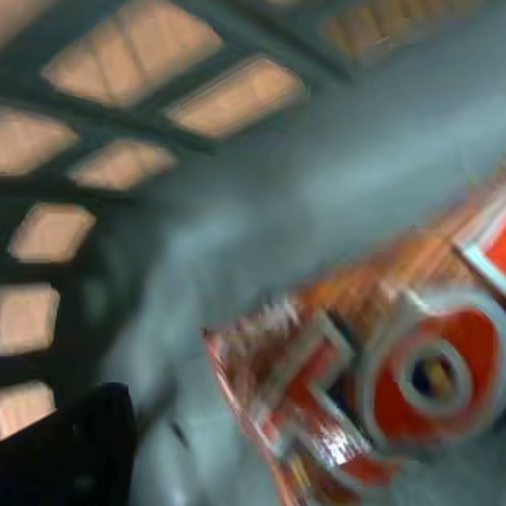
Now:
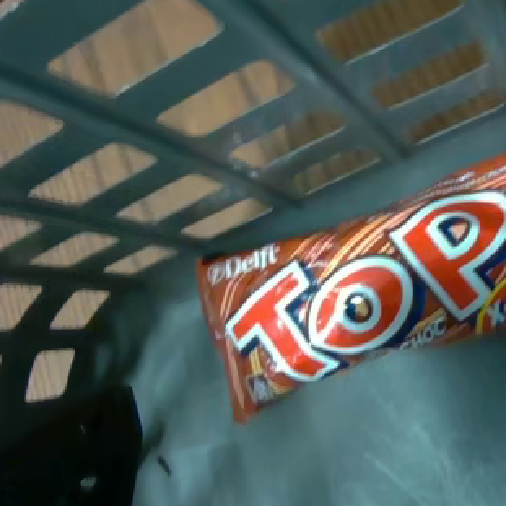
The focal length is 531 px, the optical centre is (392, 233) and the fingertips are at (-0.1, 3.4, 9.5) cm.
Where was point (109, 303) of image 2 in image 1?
[97, 227]
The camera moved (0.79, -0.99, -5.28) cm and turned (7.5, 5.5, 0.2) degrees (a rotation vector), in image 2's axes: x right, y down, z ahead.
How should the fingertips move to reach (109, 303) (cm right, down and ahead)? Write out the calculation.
Match in image 1: (97, 227)
Lens distortion: small
Corrected for the turn = (97, 227) rotated by (-7.5, -5.5, -0.2) degrees = (24, 300)
Shift in x = 24 - 109 = -85 px
Pixels from centre = 24 - 392 = -368 px
Depth = (focal length × move right - pixels from centre × move ahead) / shift = (531 × 0.79 - (-368) × (-5.28)) / (-85) = (419.49 - 1943.04) / (-85) = -1523.55 / (-85) = 17.9 cm
Right of the camera = (x - centre x) × depth / focal length = (109 - 392) × 17.9 / 531 = -9.5 cm
Down from the camera = (y - centre y) × depth / focal length = (303 - 233) × 17.9 / 531 = 2.4 cm
Offset = (right, down, depth) - fingertips = (-9.5, 2.4, 17.9) - (-0.1, 3.4, 9.5) = (-9.4, -1.0, 8.4) cm
Between the fingers? no
